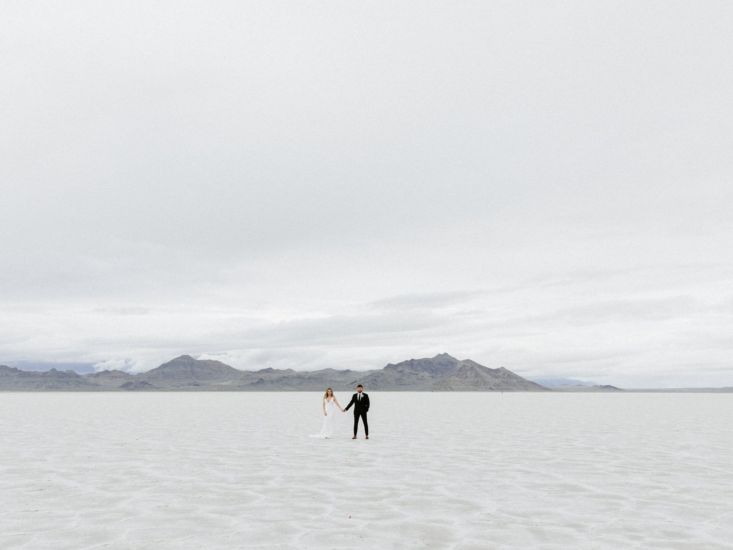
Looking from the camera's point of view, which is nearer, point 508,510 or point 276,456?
point 508,510

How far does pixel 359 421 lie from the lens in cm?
3591

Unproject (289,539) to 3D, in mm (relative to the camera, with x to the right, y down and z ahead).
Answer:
(-1117, 3839, 9111)

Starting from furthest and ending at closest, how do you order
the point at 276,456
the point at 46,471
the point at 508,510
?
the point at 276,456, the point at 46,471, the point at 508,510

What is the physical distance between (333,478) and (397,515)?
438cm

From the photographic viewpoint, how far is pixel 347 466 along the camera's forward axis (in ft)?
56.1

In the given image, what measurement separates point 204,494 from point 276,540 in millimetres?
4054

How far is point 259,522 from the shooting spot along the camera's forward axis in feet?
33.5

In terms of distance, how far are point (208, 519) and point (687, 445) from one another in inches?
785

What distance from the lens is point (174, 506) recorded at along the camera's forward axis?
37.4 feet

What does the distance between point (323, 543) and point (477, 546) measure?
2.13m

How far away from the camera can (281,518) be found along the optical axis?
10.5 meters

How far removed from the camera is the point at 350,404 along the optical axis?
81.9 feet

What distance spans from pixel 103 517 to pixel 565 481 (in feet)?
32.3

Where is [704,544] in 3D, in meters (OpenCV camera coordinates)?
(4.72, 3.79, 9.06)

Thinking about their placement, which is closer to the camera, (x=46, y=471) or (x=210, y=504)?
(x=210, y=504)

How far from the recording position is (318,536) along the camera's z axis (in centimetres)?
929

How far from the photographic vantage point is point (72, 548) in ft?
28.0

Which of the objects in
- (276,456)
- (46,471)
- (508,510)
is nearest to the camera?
(508,510)

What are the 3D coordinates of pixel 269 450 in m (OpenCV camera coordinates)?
(-3.25, 5.96, 21.22)

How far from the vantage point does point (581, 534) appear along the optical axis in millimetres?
9537

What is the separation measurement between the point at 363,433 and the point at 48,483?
53.7 ft
